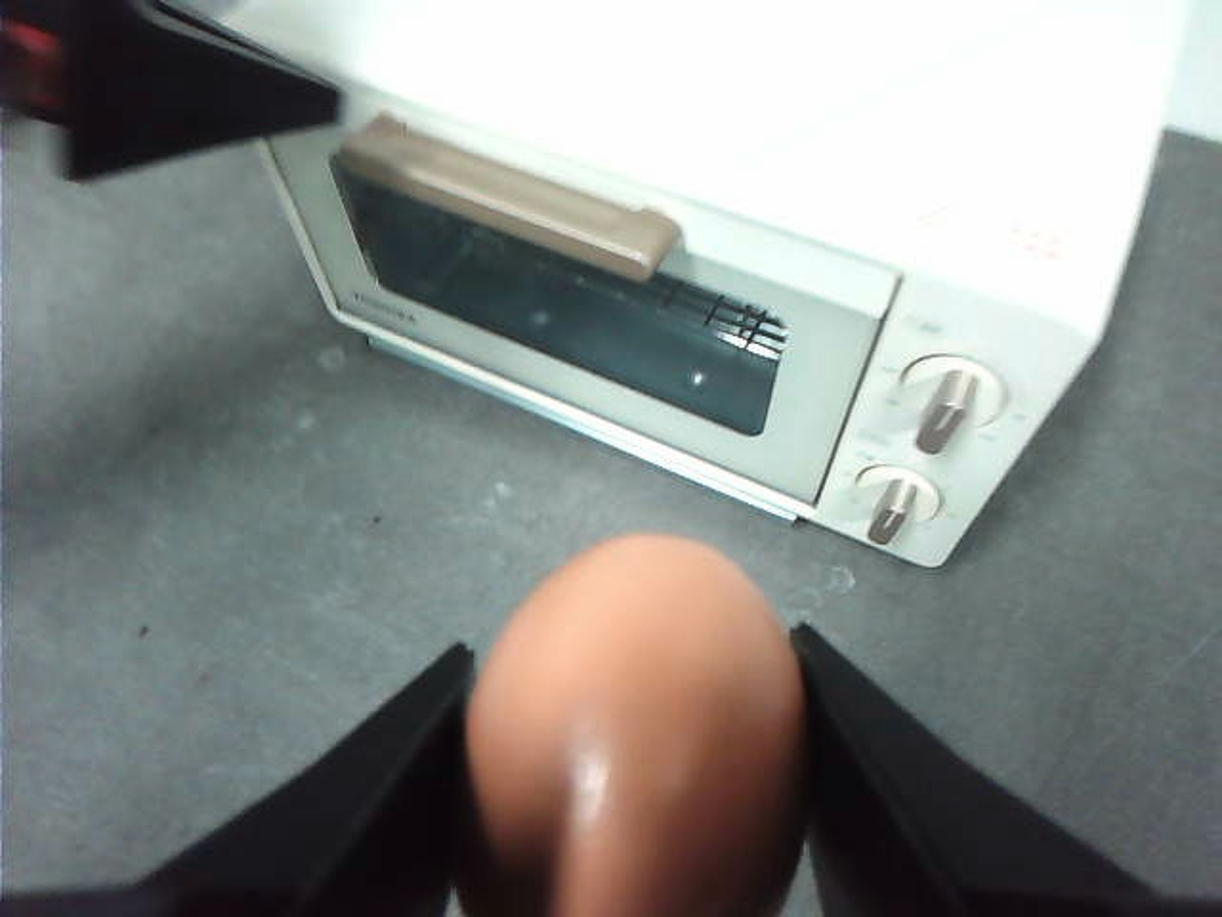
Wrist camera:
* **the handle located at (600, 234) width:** 2.4cm
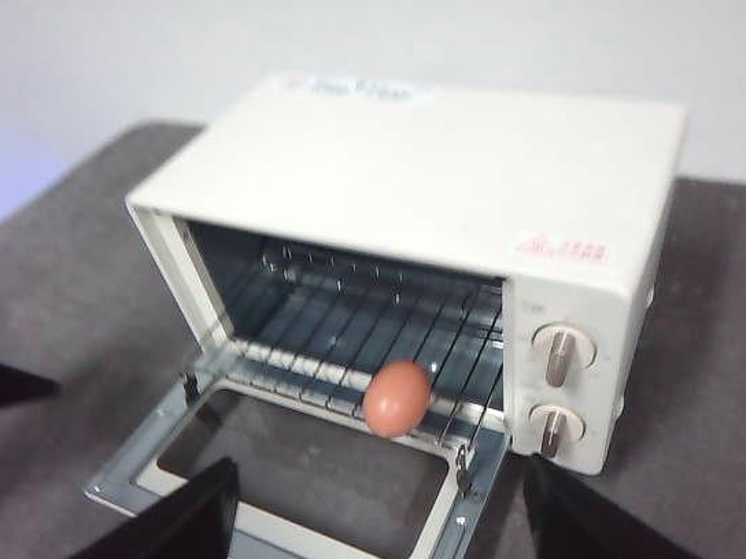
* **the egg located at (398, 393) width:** 4.4cm
